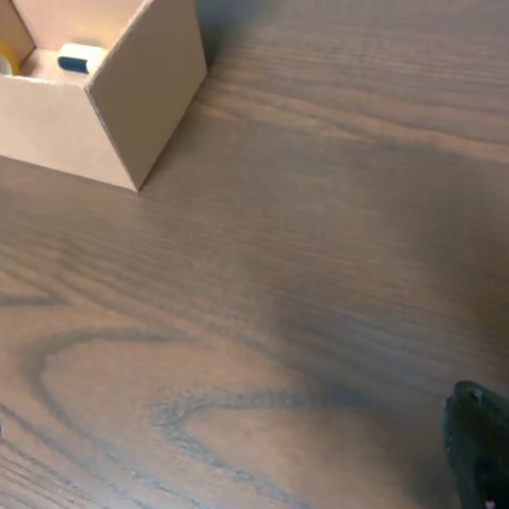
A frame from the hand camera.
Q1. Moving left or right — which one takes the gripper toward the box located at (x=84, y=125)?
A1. Left.

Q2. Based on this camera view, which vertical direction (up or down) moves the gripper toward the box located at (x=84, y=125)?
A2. Up.

